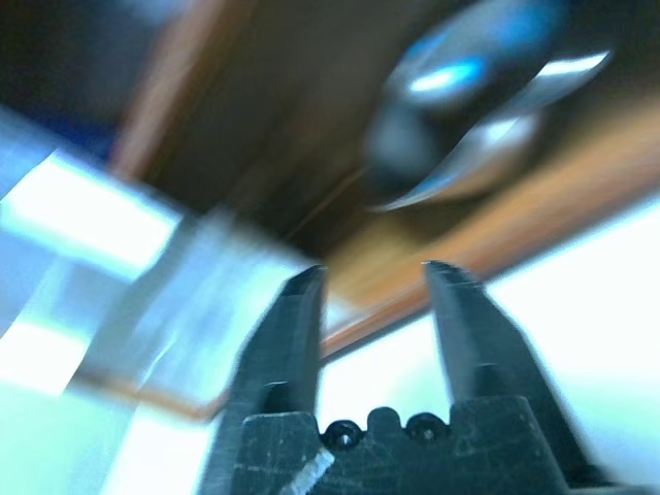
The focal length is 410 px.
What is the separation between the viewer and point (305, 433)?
0.062m

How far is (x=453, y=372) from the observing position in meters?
0.085

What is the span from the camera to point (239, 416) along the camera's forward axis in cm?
6.8

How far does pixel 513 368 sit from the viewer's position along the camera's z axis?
7.3 cm

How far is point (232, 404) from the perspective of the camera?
70 millimetres

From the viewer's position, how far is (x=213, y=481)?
6.0 cm

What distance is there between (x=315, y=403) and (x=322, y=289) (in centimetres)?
3.4

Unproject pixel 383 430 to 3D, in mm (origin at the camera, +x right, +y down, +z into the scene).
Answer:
(9, 28, 62)

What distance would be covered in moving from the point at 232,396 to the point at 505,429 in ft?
0.148

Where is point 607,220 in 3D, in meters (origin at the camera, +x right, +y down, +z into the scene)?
(0.102, -0.010, 0.144)

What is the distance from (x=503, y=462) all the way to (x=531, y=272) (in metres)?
0.120

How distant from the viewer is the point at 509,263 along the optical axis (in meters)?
0.170

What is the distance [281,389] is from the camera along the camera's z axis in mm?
72

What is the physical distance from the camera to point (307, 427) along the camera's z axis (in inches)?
2.46

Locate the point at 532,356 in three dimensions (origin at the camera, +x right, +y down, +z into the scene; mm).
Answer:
(38, 20, 75)

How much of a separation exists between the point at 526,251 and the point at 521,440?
4.89 inches
